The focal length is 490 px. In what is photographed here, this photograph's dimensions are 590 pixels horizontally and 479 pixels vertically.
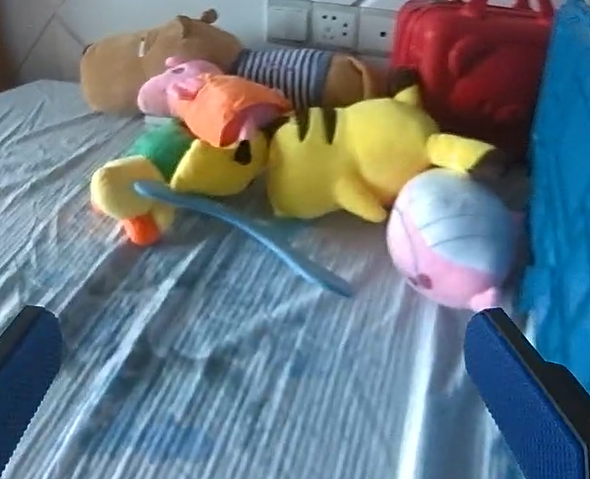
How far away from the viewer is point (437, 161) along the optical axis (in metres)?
0.52

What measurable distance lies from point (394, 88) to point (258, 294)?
0.32 m

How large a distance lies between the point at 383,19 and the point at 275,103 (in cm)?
31.5

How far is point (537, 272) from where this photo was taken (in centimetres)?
39.6

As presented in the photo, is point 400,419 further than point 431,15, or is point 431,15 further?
point 431,15

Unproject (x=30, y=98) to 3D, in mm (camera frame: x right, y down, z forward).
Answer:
(-519, -265, 835)

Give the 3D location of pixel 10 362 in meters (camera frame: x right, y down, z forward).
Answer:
(-0.054, 0.026, 0.082)

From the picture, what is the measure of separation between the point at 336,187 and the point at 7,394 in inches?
19.17

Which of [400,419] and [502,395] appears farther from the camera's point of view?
[400,419]

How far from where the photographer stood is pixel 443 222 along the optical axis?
0.46 metres

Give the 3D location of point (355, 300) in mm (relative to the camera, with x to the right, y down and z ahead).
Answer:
(65, 66, 519)

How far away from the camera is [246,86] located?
571 millimetres

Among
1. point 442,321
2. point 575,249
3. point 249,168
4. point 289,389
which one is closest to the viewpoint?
point 575,249

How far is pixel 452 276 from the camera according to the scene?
0.45 m

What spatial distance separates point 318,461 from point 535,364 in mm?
338

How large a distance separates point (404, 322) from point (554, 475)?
434 mm

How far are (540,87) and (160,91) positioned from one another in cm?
52.0

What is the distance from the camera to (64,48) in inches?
36.18

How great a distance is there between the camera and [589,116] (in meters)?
0.33

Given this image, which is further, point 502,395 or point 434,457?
point 434,457

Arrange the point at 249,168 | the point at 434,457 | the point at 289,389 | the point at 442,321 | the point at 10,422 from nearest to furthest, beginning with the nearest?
1. the point at 10,422
2. the point at 434,457
3. the point at 289,389
4. the point at 442,321
5. the point at 249,168

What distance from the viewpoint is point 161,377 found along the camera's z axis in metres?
0.44

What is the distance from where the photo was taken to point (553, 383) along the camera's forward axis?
0.273 ft
